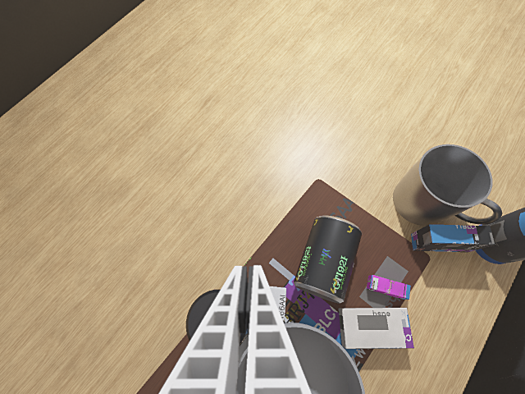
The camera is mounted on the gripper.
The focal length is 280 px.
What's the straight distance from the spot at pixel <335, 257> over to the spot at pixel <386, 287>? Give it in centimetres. about 10.6 cm
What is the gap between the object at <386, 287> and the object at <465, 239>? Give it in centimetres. about 5.9 cm
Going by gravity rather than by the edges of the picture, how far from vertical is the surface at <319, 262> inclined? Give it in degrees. about 69°
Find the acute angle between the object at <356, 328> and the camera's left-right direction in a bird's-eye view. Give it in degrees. about 1°
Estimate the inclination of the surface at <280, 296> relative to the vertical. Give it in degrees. about 90°
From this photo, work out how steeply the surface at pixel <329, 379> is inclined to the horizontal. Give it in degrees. about 0°
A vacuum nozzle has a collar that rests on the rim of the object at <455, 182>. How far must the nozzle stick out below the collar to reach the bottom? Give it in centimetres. about 10.0 cm
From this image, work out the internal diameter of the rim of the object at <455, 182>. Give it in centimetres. about 9.1 cm
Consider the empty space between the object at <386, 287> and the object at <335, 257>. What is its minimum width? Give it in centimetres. about 3.6 cm
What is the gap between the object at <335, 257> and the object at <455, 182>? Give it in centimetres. about 9.0 cm
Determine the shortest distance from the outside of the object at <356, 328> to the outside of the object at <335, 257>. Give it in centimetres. about 0.9 cm
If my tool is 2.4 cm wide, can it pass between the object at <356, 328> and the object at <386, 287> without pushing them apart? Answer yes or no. no
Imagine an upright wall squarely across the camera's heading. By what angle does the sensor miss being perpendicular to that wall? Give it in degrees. about 21°
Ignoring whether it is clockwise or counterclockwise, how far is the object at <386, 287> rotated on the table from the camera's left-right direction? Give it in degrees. about 16°
